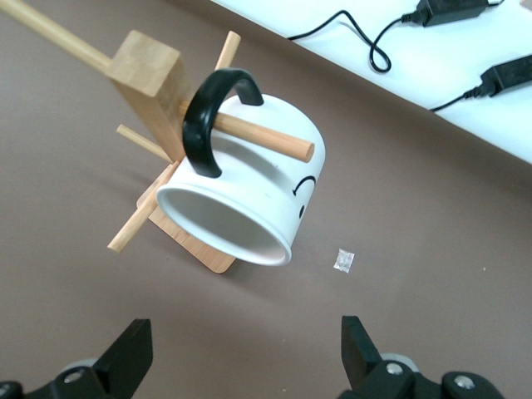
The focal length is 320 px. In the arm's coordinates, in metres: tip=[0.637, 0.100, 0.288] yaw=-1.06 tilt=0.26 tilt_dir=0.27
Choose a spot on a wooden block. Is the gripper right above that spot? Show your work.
Wooden block: pixel (146, 71)
Spot straight below the gripper: (249, 280)
Error right in the image ≈ -0.045 m
Error up in the image ≈ 0.119 m
Image right, in the arm's axes = (cos(yaw), sin(yaw)) = (cos(-1.06), sin(-1.06)) = (0.489, -0.872)
Image up, in the arm's axes = (-sin(yaw), cos(yaw)) = (0.872, 0.489)
Move = error right × image right + error up × image up = -0.045 × (0.489, -0.872) + 0.119 × (0.872, 0.489) = (0.082, 0.097) m
New position = tip + move = (0.637, 0.100) + (0.082, 0.097) = (0.719, 0.197) m
Length of the move = √(0.082² + 0.097²) = 0.127 m
Lined up (within 0.02 m)? 0.127 ≥ 0.02, so no
